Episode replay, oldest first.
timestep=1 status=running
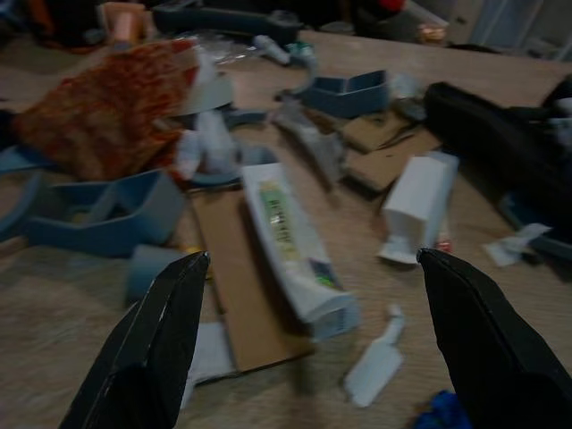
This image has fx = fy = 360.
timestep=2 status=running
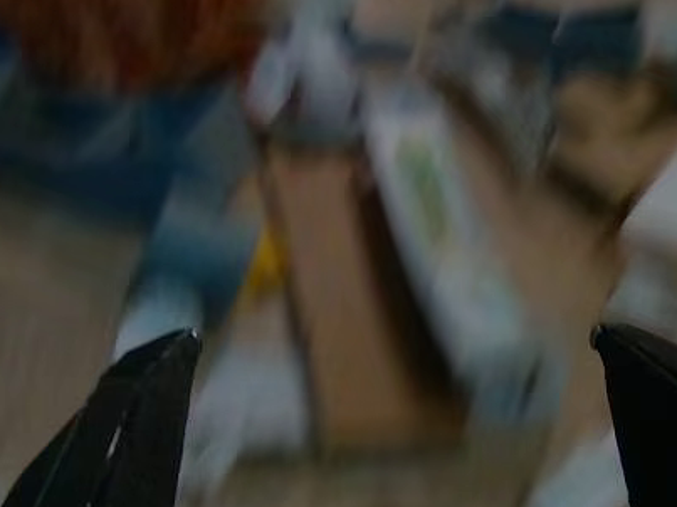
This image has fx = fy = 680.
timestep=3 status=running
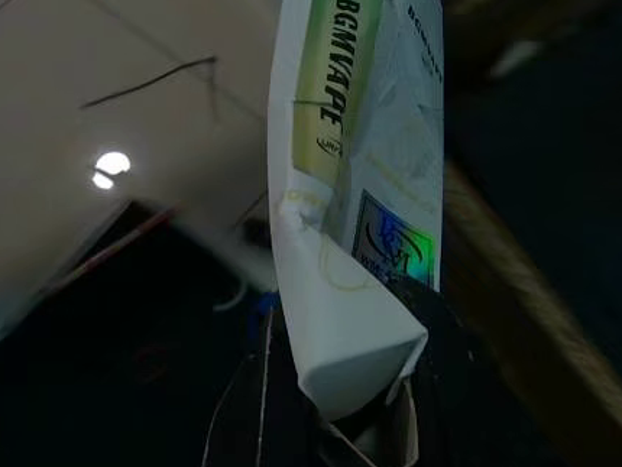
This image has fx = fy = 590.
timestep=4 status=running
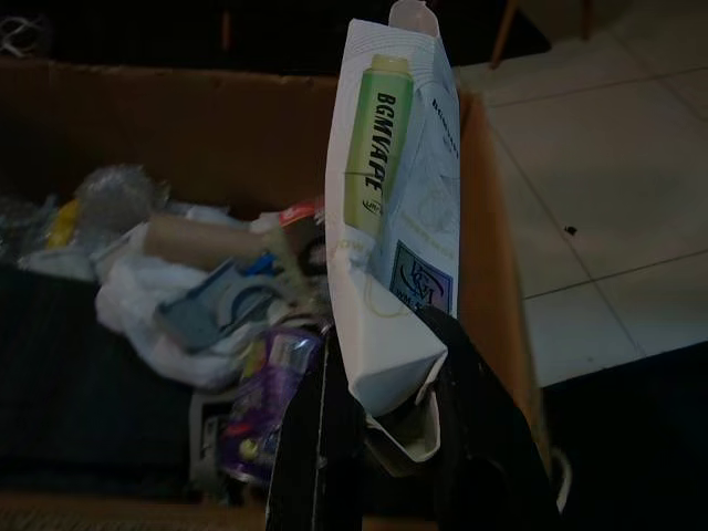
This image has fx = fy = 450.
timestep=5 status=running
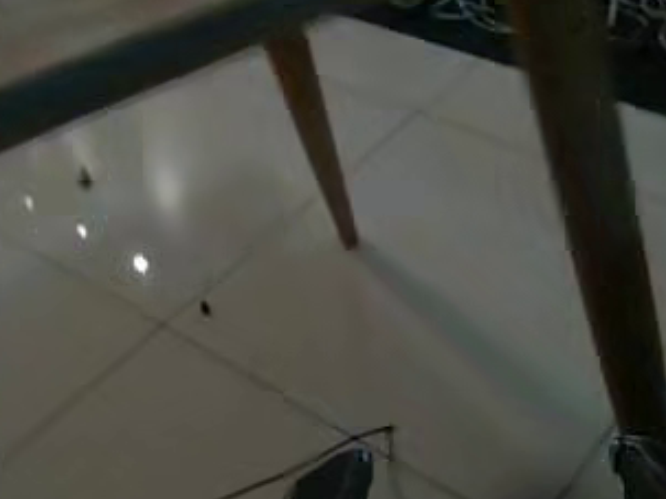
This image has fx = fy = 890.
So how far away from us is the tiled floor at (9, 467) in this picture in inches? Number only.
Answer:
40.4
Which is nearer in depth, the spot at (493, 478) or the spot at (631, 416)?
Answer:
spot at (631, 416)
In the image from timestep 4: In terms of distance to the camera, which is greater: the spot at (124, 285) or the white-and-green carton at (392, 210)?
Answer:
spot at (124, 285)
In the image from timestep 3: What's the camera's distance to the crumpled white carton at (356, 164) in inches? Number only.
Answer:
3.8
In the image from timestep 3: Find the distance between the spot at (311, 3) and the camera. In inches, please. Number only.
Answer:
4.0
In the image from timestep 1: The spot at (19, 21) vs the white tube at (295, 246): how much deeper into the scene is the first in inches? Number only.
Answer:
8.8
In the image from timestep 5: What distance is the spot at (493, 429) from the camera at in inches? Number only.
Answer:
37.2
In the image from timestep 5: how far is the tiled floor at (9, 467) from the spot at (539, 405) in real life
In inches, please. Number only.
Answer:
23.9
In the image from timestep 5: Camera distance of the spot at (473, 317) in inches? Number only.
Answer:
42.3
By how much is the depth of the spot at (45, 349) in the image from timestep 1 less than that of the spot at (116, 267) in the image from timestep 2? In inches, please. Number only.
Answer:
1.4
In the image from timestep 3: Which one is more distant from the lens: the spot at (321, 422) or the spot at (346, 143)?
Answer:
spot at (346, 143)
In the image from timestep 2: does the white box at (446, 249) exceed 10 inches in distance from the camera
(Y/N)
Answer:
N
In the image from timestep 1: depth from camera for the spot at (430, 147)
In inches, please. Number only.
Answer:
12.4
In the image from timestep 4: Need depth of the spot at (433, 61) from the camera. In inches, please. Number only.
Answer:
5.2
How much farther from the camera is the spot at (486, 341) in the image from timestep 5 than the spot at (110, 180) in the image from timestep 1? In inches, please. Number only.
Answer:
31.1
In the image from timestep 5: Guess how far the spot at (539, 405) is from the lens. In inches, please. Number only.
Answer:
37.7
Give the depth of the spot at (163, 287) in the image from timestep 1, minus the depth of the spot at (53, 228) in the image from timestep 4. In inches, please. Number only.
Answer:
-12.7
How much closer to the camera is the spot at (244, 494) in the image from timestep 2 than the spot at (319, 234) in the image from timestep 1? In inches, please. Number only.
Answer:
3.4
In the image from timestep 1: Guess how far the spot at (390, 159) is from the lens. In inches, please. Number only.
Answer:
11.7
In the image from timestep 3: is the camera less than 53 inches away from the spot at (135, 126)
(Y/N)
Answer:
Y
